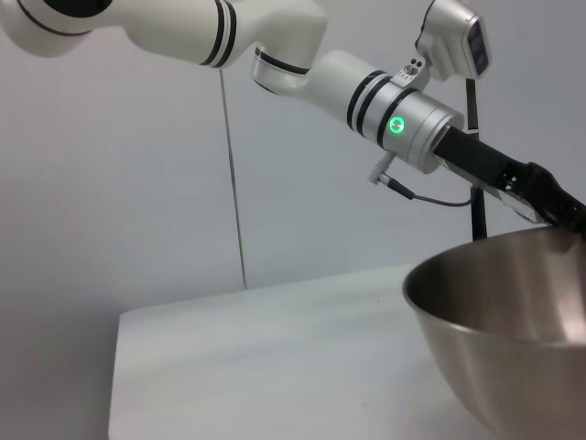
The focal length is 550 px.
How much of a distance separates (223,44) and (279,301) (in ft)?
1.262

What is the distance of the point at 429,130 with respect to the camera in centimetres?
48.8

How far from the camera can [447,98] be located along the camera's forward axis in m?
0.906

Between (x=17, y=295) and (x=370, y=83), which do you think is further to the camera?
(x=17, y=295)

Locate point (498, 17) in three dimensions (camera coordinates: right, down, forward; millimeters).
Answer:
(293, -299, 824)

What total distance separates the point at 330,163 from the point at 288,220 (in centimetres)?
11.0

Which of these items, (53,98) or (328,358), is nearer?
(328,358)

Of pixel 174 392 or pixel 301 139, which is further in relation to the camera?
pixel 301 139

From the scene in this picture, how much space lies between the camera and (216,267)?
83.0cm

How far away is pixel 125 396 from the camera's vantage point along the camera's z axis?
482 millimetres

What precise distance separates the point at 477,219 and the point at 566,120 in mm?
238

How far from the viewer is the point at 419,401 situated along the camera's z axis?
0.420 metres

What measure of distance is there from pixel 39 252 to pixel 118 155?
0.167 m

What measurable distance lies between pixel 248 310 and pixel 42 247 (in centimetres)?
29.3

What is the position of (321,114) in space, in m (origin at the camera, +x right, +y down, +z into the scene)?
(0.035, -0.164, 0.849)

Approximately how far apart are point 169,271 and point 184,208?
0.311 ft

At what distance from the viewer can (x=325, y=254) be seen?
0.880 m

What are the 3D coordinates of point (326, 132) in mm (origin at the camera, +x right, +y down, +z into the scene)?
(42, -137, 856)

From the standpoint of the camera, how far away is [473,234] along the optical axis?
3.148 ft

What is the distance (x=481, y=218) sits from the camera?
0.947m

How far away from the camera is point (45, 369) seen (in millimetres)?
774
